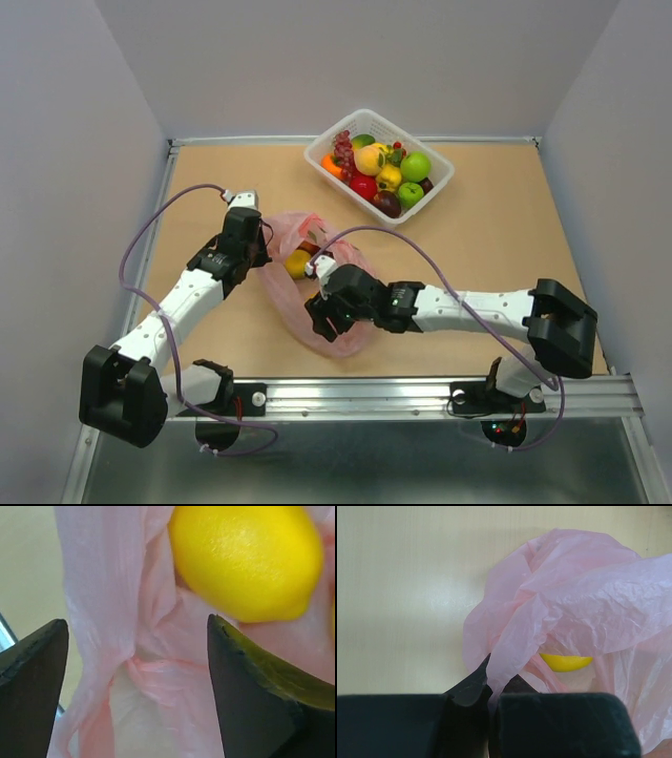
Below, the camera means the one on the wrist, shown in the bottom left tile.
Projected onto the approach axis, the distance from the fingertips to the yellow lemon at pixel (248, 544) comes to 4.7 cm.
Seen from the wrist camera, the yellow lemon at pixel (248, 544) is offset from the fingertips by 5.3 cm right.
